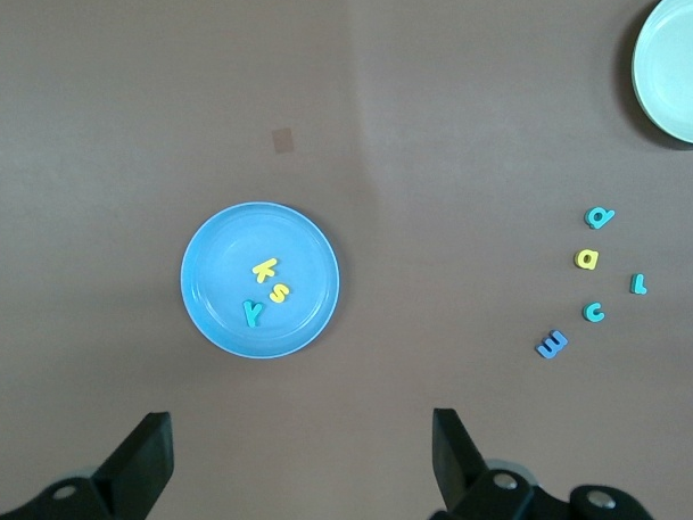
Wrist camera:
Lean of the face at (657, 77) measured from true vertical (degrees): 86 degrees
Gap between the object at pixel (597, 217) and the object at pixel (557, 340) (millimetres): 140 mm
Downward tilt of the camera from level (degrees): 83 degrees
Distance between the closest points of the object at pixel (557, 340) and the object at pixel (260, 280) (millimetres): 274 mm
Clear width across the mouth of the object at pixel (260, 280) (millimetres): 186 mm
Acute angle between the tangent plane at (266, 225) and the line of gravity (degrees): 80 degrees
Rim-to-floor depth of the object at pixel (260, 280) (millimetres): 18 mm
